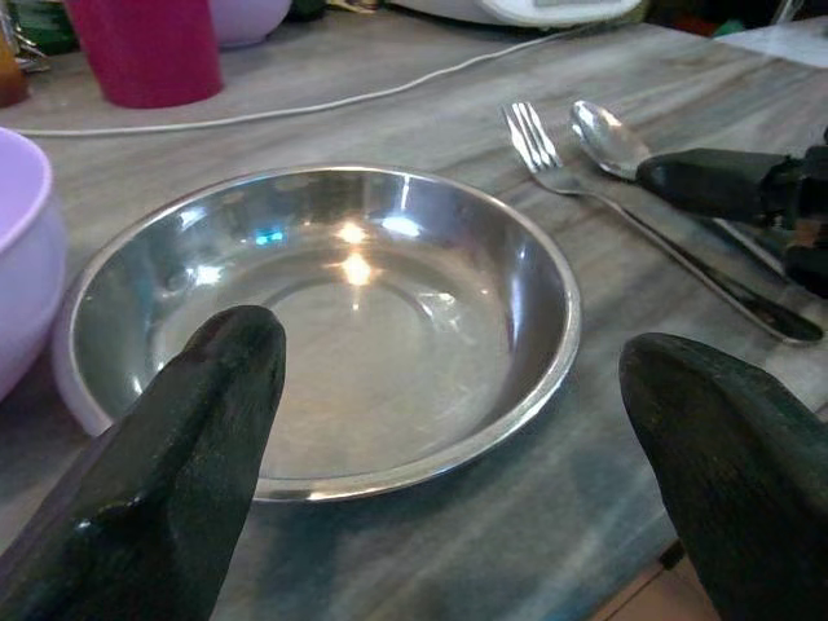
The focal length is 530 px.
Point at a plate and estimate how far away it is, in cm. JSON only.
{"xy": [349, 324], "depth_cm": 19.9}
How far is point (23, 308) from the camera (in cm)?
13.4
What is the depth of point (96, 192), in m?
0.276
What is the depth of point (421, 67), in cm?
44.7
